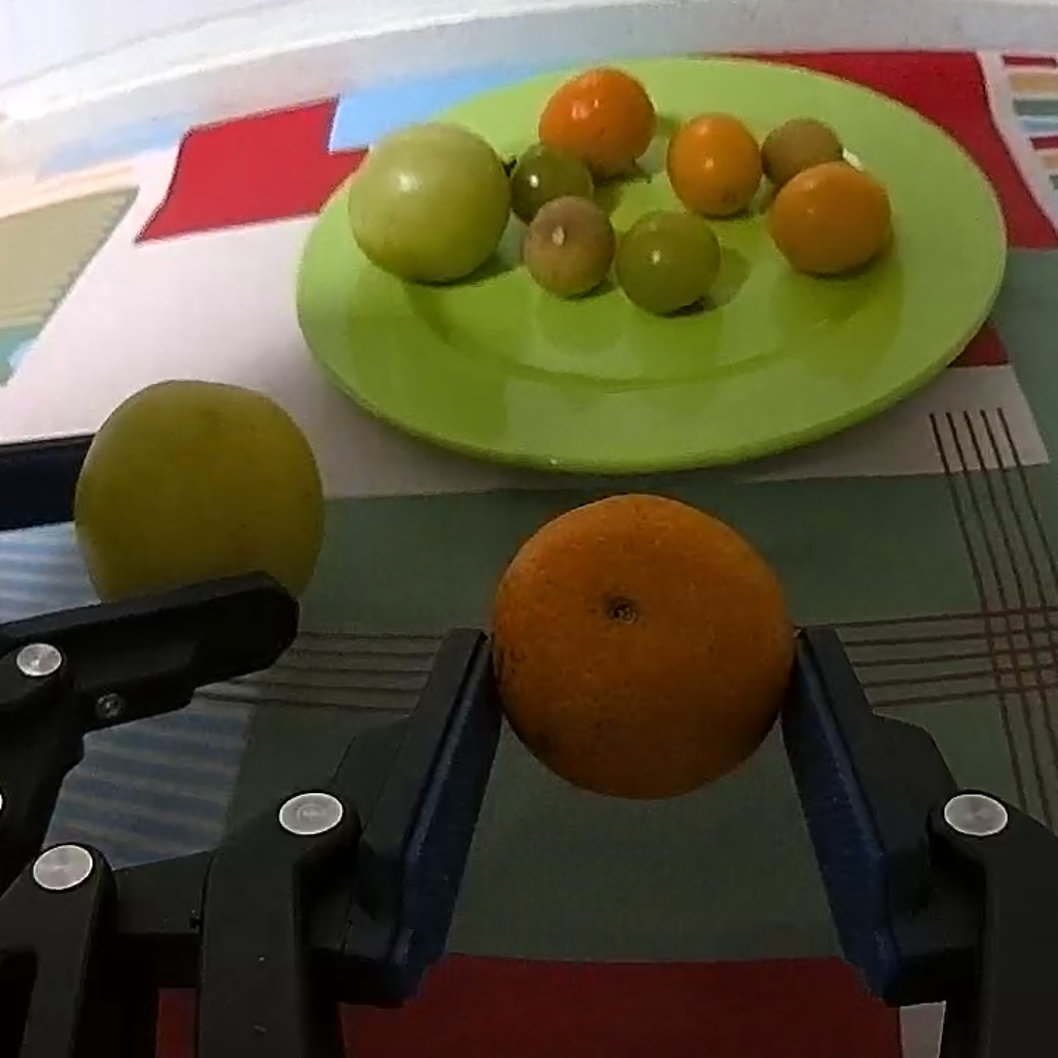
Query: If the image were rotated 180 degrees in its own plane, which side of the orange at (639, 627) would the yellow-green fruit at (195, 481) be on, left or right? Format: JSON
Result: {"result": "right"}
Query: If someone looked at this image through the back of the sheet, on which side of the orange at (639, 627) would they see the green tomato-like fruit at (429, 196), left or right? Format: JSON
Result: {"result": "right"}
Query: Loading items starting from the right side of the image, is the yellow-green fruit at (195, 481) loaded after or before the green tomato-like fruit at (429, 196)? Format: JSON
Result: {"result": "after"}
